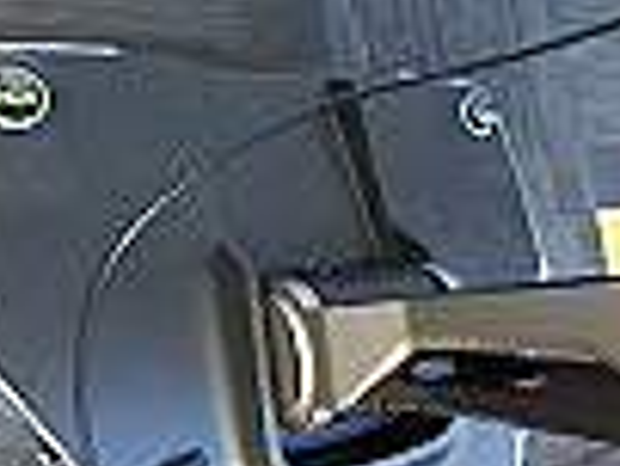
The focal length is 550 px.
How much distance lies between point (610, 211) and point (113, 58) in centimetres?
115.3

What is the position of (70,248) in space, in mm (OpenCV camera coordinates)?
(-196, 13, 437)

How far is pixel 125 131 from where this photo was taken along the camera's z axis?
493 mm

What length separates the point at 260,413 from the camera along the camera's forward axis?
45.1 cm

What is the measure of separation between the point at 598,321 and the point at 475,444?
0.381 m

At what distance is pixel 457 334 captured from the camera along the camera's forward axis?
0.320 metres

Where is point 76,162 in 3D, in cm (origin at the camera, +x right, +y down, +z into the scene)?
(-20.1, -6.1, 46.1)

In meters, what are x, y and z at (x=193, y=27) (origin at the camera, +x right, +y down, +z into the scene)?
(-0.183, -0.321, 0.855)

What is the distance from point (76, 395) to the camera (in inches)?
16.08

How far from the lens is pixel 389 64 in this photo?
103.8 centimetres

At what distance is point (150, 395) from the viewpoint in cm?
43.5

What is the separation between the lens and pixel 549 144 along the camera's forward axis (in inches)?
48.33

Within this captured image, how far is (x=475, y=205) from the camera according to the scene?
2.269 ft

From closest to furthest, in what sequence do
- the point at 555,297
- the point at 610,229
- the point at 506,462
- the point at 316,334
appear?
the point at 555,297 → the point at 316,334 → the point at 506,462 → the point at 610,229

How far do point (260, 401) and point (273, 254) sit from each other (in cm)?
16.0

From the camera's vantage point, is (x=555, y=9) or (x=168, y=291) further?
(x=555, y=9)

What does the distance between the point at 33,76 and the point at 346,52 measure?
2.135ft

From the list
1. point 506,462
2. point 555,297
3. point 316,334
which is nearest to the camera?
point 555,297

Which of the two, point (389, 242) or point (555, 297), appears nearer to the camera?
point (555, 297)

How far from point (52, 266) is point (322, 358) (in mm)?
227

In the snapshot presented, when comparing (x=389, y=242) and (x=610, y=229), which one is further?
(x=610, y=229)

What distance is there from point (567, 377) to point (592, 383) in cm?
1.6

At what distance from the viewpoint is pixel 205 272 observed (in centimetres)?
49.0
